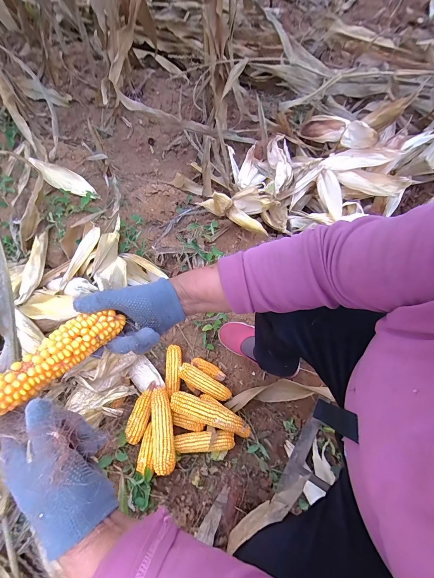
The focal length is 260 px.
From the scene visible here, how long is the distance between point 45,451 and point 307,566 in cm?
30.4

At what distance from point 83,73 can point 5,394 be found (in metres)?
1.950

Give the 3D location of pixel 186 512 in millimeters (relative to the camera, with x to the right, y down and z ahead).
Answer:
(-68, 490, 581)

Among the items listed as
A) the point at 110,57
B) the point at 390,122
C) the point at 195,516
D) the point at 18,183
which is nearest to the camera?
the point at 195,516

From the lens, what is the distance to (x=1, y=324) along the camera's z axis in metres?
0.486

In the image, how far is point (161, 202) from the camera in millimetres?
979

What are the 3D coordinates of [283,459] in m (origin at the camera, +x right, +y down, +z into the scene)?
(0.178, 0.460, 0.712)

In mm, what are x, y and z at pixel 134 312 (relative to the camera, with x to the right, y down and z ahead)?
(-102, 30, 329)

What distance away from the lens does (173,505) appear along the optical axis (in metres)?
0.588

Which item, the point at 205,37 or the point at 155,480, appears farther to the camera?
the point at 205,37

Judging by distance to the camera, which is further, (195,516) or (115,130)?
(115,130)

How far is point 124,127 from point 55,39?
74.6 centimetres

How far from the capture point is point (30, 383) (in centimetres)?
25.0

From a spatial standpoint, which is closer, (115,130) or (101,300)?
(101,300)

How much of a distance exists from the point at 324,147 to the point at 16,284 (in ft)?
4.006

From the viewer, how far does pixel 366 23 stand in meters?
1.383

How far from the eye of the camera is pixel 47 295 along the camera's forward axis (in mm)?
782

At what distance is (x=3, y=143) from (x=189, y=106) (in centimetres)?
84.1

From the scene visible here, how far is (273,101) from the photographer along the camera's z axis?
4.190 feet

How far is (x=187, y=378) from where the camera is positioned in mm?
731

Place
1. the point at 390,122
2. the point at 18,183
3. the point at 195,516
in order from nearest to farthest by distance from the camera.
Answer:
the point at 195,516 < the point at 390,122 < the point at 18,183

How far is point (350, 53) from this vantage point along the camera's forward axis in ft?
4.294

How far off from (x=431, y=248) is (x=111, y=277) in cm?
70.7
